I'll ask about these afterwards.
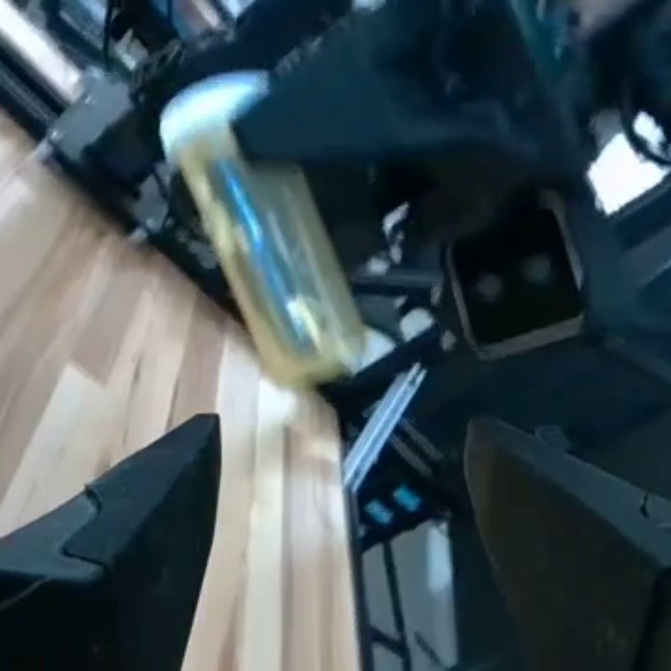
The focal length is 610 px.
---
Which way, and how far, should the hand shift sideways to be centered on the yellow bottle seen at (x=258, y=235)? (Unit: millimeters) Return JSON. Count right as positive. {"right_mm": -20}
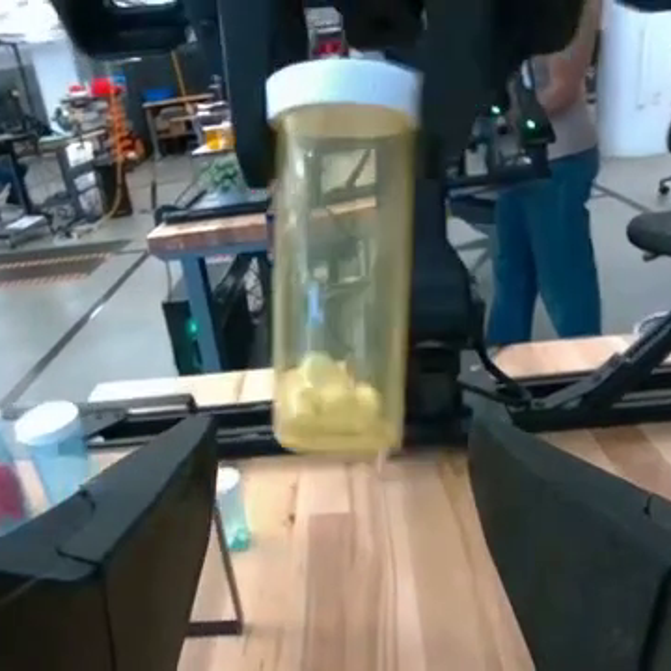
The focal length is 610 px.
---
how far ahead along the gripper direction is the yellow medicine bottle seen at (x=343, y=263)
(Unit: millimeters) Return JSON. {"value_mm": 11}
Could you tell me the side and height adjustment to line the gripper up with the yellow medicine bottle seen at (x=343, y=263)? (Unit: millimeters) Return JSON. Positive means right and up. {"right_mm": -2, "up_mm": 31}
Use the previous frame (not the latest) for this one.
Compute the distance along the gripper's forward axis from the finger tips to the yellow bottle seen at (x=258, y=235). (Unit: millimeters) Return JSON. {"value_mm": 44}
